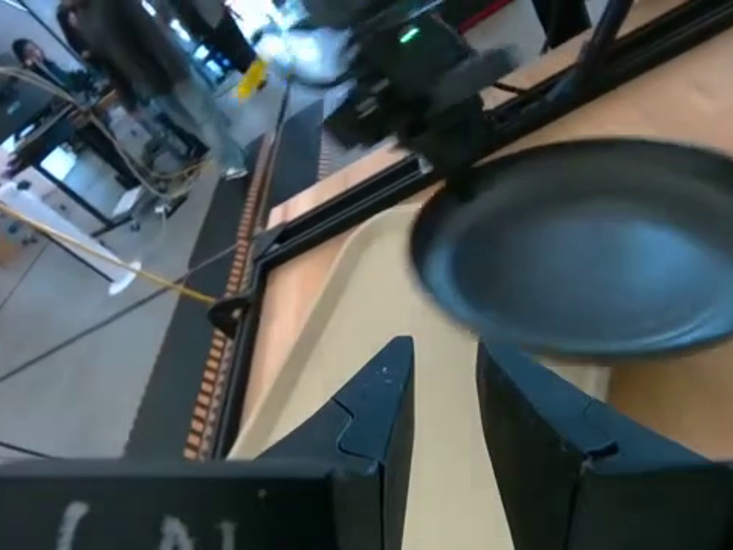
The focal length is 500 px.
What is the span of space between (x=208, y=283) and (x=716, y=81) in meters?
2.948

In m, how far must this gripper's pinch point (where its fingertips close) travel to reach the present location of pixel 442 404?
0.351

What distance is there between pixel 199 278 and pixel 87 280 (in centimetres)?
165.4

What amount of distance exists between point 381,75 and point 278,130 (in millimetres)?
4130

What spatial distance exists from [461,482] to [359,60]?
1.069ft

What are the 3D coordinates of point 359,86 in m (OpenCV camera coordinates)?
(-0.004, -0.135, 0.355)

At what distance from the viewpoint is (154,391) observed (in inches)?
100.95

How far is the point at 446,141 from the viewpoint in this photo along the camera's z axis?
0.391 meters

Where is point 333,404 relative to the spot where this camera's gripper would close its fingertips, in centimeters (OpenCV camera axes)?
(-2.3, -0.1, -3.4)

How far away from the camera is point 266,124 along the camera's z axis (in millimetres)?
4549

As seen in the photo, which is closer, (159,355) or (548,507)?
(548,507)

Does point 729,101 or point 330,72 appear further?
point 729,101

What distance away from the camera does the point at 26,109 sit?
170.68 inches

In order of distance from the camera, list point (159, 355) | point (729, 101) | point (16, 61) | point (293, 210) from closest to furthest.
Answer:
point (729, 101)
point (293, 210)
point (159, 355)
point (16, 61)

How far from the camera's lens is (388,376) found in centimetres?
8.3

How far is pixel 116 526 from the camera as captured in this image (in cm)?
3.7

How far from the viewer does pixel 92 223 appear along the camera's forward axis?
500.3cm

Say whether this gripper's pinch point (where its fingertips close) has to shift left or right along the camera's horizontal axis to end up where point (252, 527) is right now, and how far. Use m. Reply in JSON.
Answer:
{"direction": "left", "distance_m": 0.026}

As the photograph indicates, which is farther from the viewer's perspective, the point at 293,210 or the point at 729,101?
the point at 293,210

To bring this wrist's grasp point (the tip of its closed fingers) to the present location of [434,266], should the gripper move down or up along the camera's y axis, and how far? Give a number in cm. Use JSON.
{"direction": "up", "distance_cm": 2.6}

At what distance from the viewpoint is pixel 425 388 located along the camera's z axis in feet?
1.522

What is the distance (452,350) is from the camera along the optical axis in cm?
47.4

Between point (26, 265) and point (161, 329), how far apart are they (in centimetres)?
345.9

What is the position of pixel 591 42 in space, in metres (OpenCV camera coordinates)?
(0.274, -0.284, 0.582)

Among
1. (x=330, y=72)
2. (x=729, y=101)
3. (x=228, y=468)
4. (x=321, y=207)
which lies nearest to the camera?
(x=228, y=468)

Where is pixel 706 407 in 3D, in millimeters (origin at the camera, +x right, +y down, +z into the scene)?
(230, 89, 315)

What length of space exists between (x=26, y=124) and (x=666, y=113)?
5083 millimetres
